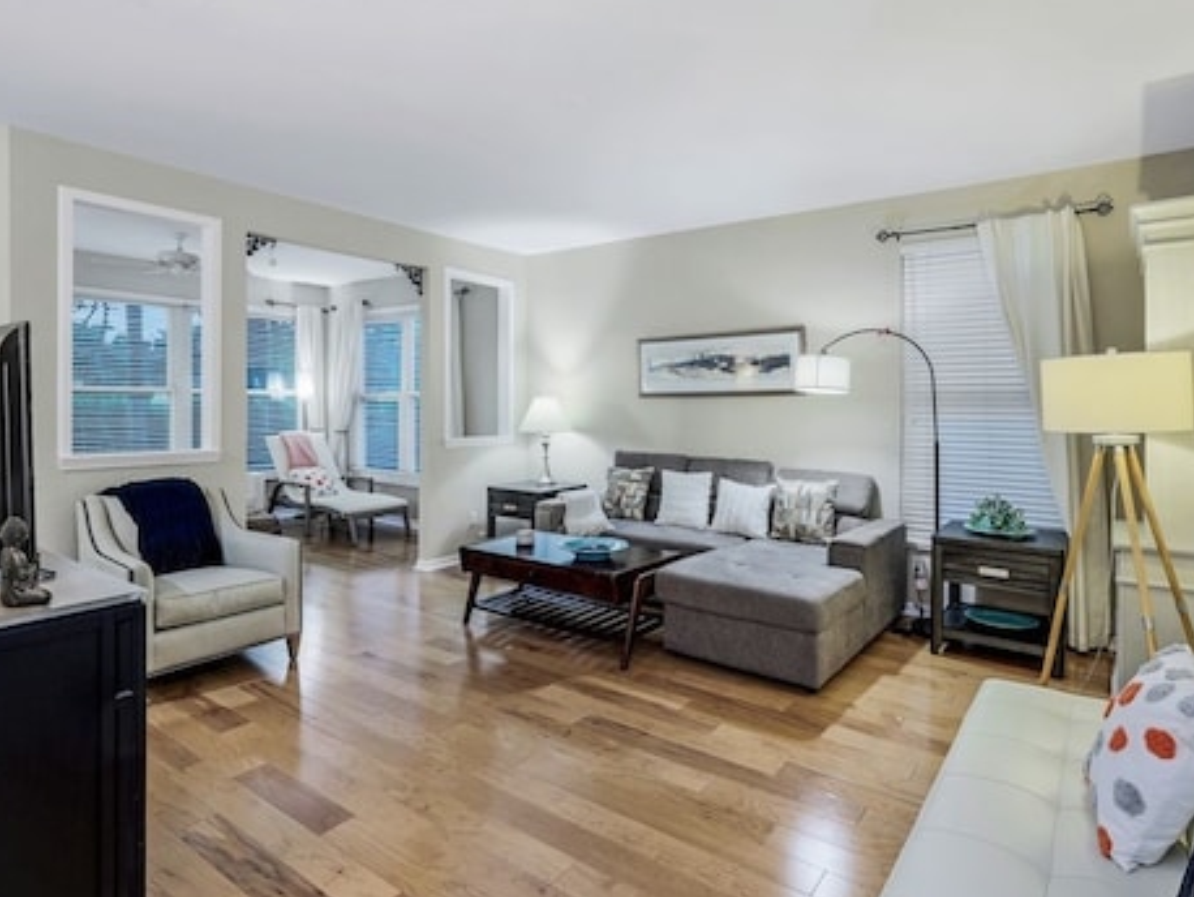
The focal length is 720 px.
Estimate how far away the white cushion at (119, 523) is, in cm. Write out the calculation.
Edges: (113, 495), (141, 559)
True span ~ 33.0 cm
Span in the image = sqrt((141 - 113)**2 + (559 - 495)**2) = 70 px
Distance from the camera = focal length * true span / span in the image = 720 * 33.0 / 70 = 339.4 cm
